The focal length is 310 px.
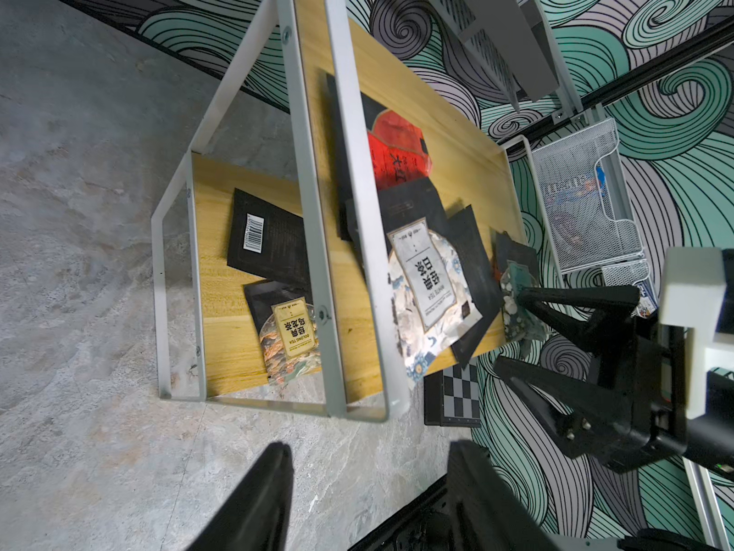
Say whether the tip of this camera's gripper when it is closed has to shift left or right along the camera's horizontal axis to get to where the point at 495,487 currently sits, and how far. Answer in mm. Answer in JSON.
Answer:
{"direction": "right", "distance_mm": 29}

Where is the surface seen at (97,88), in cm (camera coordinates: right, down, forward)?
(-32.3, -20.9, 37.7)

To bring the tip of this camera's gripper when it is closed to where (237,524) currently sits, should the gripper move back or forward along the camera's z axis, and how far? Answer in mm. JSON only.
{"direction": "back", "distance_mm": 31}

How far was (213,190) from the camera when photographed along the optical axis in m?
0.281

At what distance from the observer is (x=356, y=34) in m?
0.184

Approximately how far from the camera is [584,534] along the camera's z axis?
681 millimetres

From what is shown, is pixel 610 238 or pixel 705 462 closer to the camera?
pixel 705 462

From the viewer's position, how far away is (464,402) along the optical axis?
2.378 feet

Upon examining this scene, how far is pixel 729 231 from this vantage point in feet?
1.863

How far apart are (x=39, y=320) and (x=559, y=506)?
0.996 m

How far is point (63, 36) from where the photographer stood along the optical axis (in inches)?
14.38

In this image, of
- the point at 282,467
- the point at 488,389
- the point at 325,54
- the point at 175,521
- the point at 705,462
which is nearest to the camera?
the point at 282,467

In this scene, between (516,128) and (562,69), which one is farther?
(516,128)

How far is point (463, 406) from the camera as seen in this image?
71.3cm

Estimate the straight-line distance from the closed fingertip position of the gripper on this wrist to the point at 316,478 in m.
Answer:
0.440

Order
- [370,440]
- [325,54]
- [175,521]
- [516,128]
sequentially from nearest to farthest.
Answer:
[325,54], [175,521], [370,440], [516,128]

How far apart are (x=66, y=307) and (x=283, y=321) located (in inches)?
8.78

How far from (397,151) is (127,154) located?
38.0 cm

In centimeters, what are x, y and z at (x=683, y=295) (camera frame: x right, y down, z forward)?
(17.4, 1.0, 16.6)

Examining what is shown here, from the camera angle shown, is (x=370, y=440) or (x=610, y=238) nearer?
(x=370, y=440)

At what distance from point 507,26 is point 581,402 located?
0.359 metres

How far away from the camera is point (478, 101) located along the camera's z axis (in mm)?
685

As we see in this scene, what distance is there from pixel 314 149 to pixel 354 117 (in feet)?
0.083

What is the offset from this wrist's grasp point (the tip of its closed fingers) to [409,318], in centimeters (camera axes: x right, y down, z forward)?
(1.9, -3.3, 5.1)

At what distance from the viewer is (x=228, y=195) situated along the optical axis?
0.954ft

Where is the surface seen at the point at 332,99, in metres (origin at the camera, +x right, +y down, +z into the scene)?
(-0.017, -0.080, 0.151)

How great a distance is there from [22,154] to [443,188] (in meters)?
0.418
